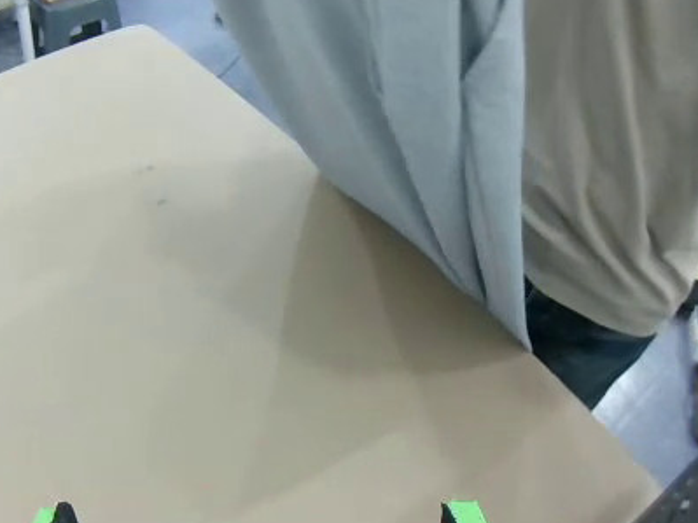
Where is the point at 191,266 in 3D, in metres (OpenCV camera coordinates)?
(-0.152, 0.004, 0.603)

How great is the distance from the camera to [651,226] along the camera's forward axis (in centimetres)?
55.7

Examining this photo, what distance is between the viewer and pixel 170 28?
2566 millimetres

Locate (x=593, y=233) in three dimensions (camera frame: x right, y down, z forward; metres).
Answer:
(0.235, -0.031, 0.582)

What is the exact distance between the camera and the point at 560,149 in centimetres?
53.8

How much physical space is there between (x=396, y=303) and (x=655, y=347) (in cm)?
159.2

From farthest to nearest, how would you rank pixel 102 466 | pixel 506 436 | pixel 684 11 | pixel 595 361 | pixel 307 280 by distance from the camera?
pixel 595 361
pixel 307 280
pixel 506 436
pixel 102 466
pixel 684 11

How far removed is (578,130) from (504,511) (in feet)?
1.07

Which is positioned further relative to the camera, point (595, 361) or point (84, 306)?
point (595, 361)

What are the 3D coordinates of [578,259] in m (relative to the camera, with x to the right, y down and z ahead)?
(0.234, -0.006, 0.623)

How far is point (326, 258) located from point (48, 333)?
28.0 centimetres

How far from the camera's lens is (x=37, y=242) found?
0.59 m

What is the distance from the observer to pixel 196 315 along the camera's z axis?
567 mm

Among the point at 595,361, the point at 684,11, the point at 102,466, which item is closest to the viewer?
the point at 684,11

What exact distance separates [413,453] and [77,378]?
0.29 meters

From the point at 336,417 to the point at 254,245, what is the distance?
0.20 metres

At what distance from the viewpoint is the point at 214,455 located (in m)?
0.48

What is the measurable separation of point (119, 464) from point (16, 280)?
224 millimetres

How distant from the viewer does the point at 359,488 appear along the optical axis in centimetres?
48.5

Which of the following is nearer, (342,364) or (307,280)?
(342,364)

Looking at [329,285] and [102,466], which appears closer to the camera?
[102,466]

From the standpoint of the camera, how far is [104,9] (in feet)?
6.47

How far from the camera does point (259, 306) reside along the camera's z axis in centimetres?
58.5
